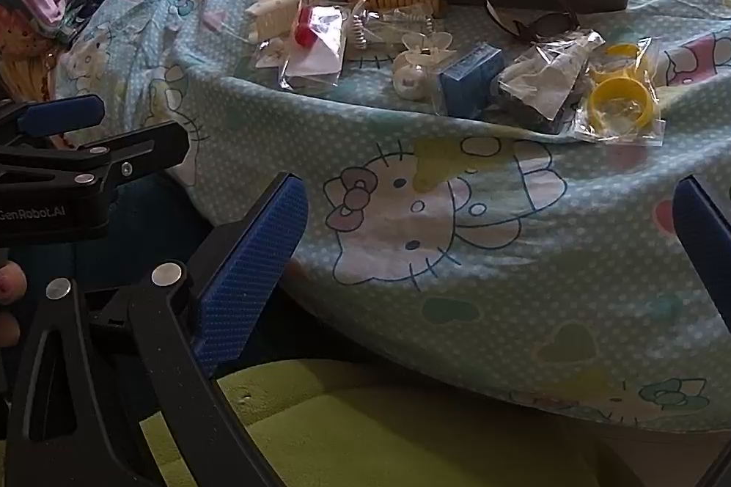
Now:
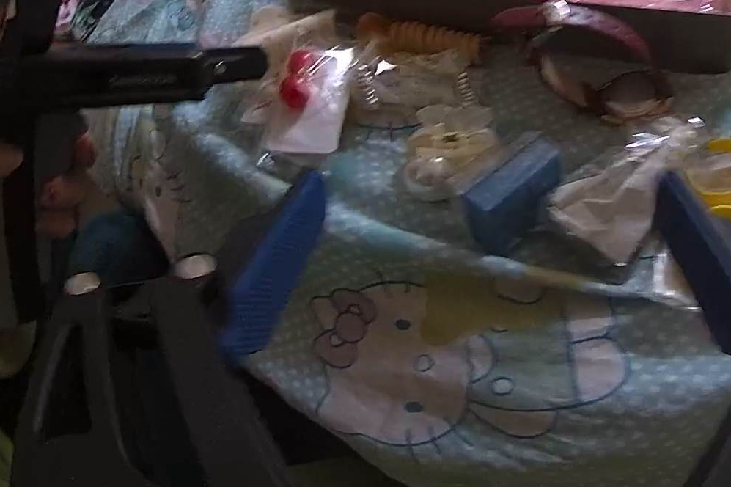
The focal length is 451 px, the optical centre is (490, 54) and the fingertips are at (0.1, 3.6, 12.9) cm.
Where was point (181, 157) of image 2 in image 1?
[199, 103]
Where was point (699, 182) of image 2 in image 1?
[600, 69]
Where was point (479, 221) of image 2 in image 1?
[451, 94]
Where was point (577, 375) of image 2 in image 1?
[530, 195]
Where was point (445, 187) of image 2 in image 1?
[424, 85]
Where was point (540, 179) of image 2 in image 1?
[490, 67]
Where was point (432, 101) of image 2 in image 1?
[409, 33]
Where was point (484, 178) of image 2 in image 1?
[452, 65]
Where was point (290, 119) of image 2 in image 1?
[303, 54]
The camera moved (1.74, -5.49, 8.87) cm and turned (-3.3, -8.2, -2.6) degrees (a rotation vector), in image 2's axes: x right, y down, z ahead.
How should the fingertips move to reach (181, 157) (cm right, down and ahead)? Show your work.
Match in image 1: (199, 103)
Lens distortion: too large to triangulate
Depth ≈ 23.3 cm
Right of the camera ≈ -19.8 cm
Down from the camera ≈ 6.6 cm
Offset = (right, down, depth) − fingertips = (-19.8, 6.6, 23.3) − (0.1, 3.6, 12.9) = (-19.9, 3.0, 10.4) cm
Between the fingers? no
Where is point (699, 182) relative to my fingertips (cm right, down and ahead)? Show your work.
Match in image 1: (600, 69)
Lens distortion: too large to triangulate
Depth ≈ 17.1 cm
Right of the camera ≈ 8.9 cm
Down from the camera ≈ 5.5 cm
Offset = (right, down, depth) − fingertips = (8.9, 5.5, 17.1) − (0.1, 3.6, 12.9) = (8.8, 1.9, 4.2) cm
Between the fingers? no
